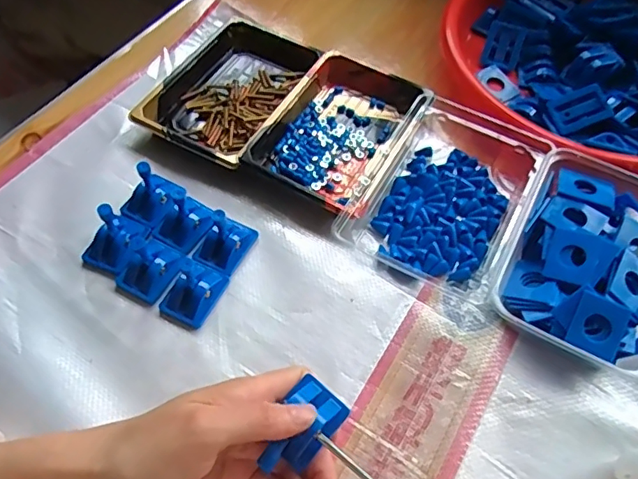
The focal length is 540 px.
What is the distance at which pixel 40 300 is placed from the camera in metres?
0.386

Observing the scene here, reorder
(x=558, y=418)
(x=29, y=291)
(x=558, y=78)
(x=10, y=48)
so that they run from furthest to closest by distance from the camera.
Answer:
(x=10, y=48) → (x=558, y=78) → (x=29, y=291) → (x=558, y=418)

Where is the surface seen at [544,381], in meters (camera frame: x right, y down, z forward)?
(0.153, 0.097, 0.369)

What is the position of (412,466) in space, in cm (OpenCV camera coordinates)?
(5.7, 13.9, 33.2)

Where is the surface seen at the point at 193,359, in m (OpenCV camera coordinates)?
(-0.085, 0.081, 0.366)

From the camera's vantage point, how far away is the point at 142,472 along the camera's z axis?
0.854 ft

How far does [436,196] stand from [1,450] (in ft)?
1.115

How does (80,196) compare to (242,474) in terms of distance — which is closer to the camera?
(242,474)

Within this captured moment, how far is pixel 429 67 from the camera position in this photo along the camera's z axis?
546 mm

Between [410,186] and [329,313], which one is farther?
[410,186]

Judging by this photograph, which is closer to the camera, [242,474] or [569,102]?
[242,474]

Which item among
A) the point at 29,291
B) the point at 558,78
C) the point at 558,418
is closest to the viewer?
the point at 558,418

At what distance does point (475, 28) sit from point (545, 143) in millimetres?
186

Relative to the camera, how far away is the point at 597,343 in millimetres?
357

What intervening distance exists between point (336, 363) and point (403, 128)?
205 mm

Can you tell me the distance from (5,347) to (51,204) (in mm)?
122

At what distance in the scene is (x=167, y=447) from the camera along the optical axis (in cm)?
26.2

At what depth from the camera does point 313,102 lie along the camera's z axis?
1.639 ft

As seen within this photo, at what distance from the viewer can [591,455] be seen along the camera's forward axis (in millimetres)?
340

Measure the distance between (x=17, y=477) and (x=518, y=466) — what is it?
0.281m

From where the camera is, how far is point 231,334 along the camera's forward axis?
0.378 meters

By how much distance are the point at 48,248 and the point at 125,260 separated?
0.065 meters

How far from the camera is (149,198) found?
0.425 m
